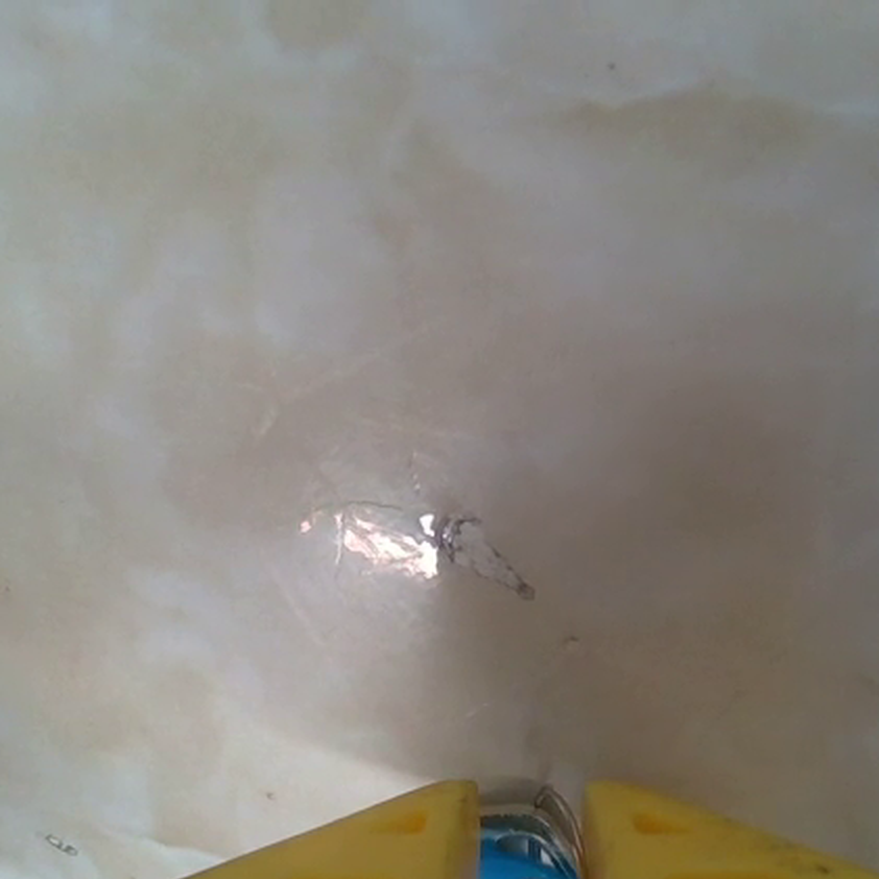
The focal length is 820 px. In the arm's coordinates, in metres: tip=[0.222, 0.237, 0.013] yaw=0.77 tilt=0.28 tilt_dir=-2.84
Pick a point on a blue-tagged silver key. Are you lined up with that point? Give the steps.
Blue-tagged silver key: pixel (523, 863)
Where the gripper would land: (543, 789)
Offset right in the image ≈ -0.002 m
Offset up in the image ≈ -0.009 m
Image right, in the arm's axes = (cos(yaw), sin(yaw)) = (cos(0.77), sin(0.77)) = (0.718, 0.696)
Image up, in the arm's axes = (-sin(yaw), cos(yaw)) = (-0.696, 0.718)
Move = offset right * image right + offset up * image up = -0.002 * (0.718, 0.696) + (-0.009) * (-0.696, 0.718) = (0.005, -0.008) m
New position = tip + move = (0.222, 0.237) + (0.005, -0.008) = (0.227, 0.229) m
Length of the move = sqrt(0.005^2 + (-0.008)^2) = 0.009 m
Lined up (within 0.02 m)? 0.009 < 0.02, so yes
